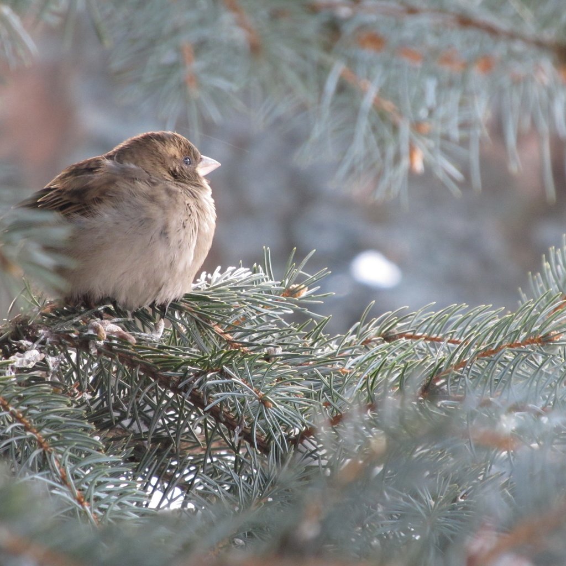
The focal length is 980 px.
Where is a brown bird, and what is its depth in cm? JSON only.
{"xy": [135, 220], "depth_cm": 42.1}
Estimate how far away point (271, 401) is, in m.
0.32
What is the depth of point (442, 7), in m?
0.39
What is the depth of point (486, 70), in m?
0.42
